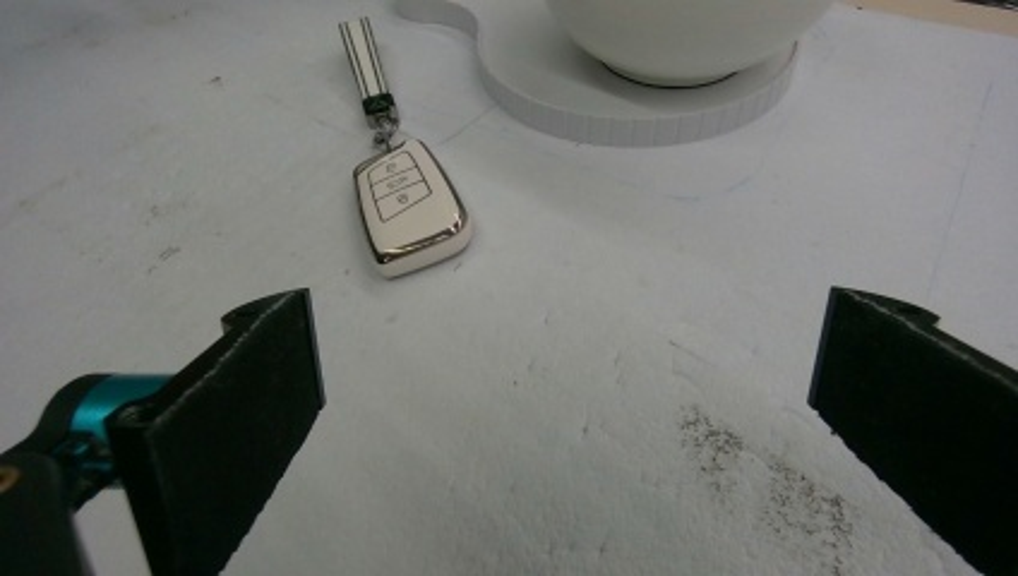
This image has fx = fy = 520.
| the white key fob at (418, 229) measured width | 37 millimetres |
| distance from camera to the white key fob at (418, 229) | 196 millimetres |
